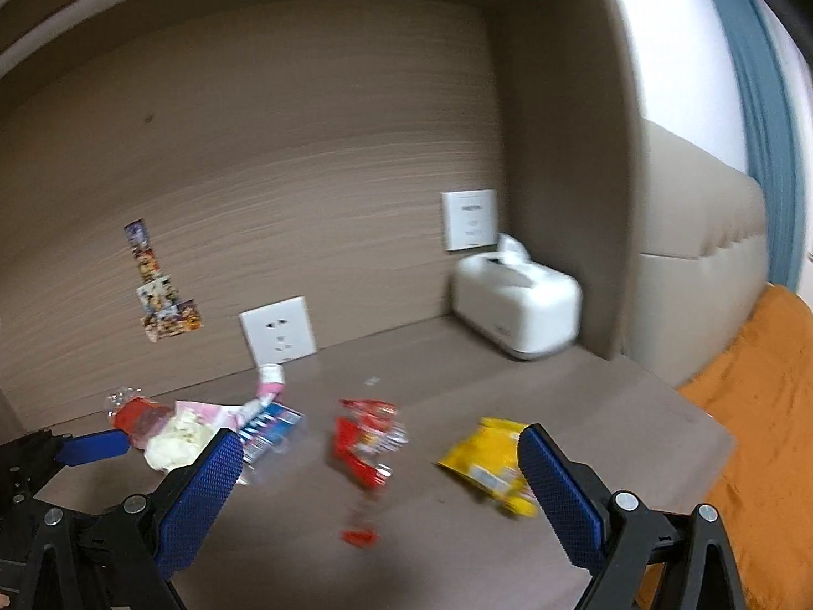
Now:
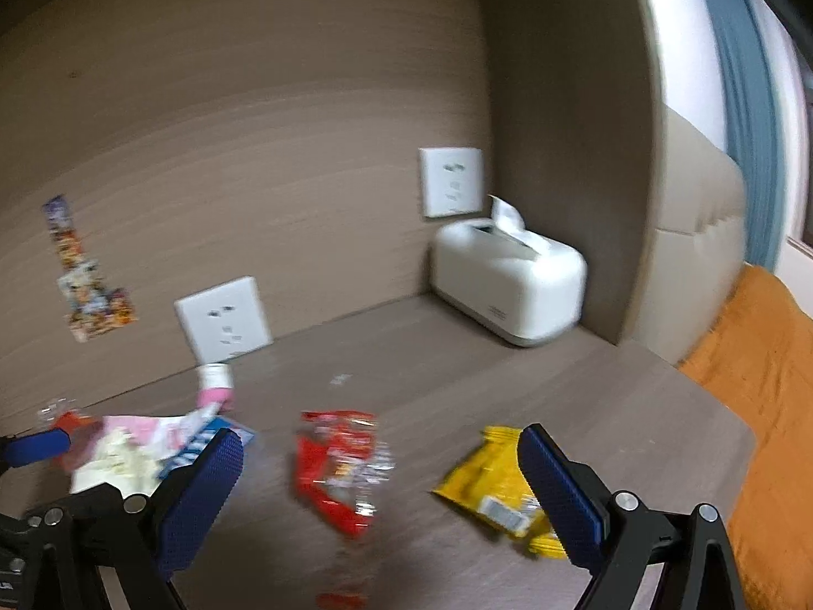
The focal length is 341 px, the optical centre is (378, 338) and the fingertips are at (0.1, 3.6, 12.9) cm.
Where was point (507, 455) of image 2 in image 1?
[495, 437]
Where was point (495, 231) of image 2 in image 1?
[501, 262]
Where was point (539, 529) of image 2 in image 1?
[514, 492]
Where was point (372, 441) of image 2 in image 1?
[393, 422]
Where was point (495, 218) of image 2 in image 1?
[501, 251]
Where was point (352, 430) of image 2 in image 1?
[378, 414]
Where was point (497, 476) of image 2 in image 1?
[487, 452]
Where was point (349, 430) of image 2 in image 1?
[375, 414]
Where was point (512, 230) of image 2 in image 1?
[515, 261]
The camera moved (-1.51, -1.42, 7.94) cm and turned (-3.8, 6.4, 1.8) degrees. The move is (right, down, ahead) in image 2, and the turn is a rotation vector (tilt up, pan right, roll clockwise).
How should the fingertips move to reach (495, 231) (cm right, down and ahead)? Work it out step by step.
Match in image 1: (501, 262)
Lens distortion: small
With the camera's turn undone = (501, 262) rotated by (3.8, -6.4, -1.8) degrees = (458, 238)
Disparity in x = 458 - 495 = -37 px
Pixels from centre = 458 - 378 = 80 px
Depth = (focal length × move right - pixels from centre × move ahead) / disparity = (341 × (-1.51) - 80 × 7.94) / (-37) = (-514.91 - 635.2) / (-37) = -1150.11 / (-37) = 31.1 cm
Right of the camera ≈ 11.6 cm
Down from the camera ≈ -10.6 cm
From the fingertips = (right, down, depth) - fingertips = (11.6, -10.6, 31.1) - (0.1, 3.6, 12.9) = (11.5, -14.2, 18.2) cm
If I closed now, would that point be between the fingertips? no
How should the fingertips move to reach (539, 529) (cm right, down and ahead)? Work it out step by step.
Match in image 1: (514, 492)
Lens distortion: too large to triangulate
Estimated depth ≈ 16.0 cm
Right of the camera ≈ 9.4 cm
Down from the camera ≈ 11.2 cm
From the fingertips = (right, down, depth) - fingertips = (9.4, 11.2, 16.0) - (0.1, 3.6, 12.9) = (9.3, 7.6, 3.1) cm
If I closed now, would that point be between the fingertips? no
